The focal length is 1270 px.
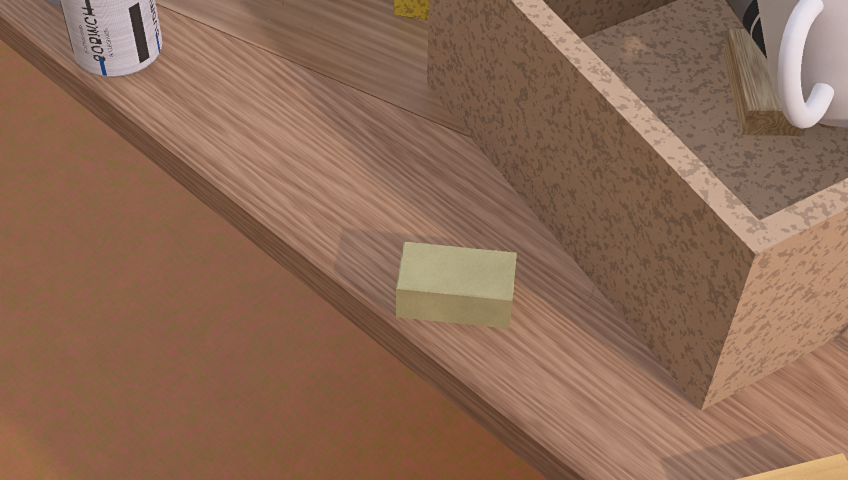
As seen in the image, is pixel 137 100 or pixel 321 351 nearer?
pixel 137 100

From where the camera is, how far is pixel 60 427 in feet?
4.243

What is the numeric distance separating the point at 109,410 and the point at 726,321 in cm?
88.6

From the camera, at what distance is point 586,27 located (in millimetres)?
774

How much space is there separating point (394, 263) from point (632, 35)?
229mm

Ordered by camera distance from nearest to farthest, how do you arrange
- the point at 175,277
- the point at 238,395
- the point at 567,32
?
the point at 567,32 → the point at 238,395 → the point at 175,277

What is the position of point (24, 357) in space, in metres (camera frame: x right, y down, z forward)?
(-0.423, 0.124, 1.347)

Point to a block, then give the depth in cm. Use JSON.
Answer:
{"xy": [455, 285], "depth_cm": 62.9}

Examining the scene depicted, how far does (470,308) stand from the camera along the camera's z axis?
2.078 feet

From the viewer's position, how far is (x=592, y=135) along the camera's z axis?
1.975 ft

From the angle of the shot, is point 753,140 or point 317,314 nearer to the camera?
point 753,140

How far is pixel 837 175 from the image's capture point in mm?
710

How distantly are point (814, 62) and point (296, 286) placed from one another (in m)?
0.897

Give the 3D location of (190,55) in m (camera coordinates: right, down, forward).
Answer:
(-0.141, -0.112, 0.769)

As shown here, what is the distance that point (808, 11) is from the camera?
55.0 cm

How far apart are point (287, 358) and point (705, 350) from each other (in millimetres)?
817

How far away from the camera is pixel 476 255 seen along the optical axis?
2.105ft

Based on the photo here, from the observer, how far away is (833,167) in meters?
0.714
